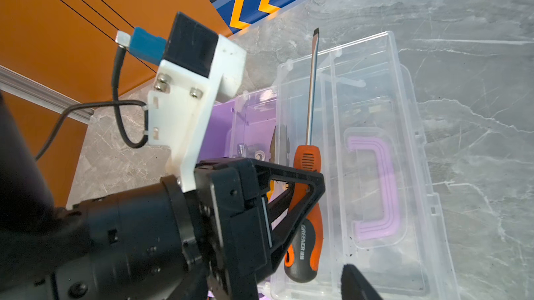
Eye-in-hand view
To get the purple carry handle near x=370, y=230 centred in the shot as soon as possible, should the camera turn right or left?
a) right
b) left
a
A robot reported the purple carry handle near x=370, y=230 as the more distant object compared with the orange screwdriver near x=301, y=257. Was that report accurate?
a) no
b) yes
b
If a grasp were aimed at the exact centre of this view, on which side of the purple carry handle near x=370, y=230 would the gripper close, right or left?
a) right
b) left
b
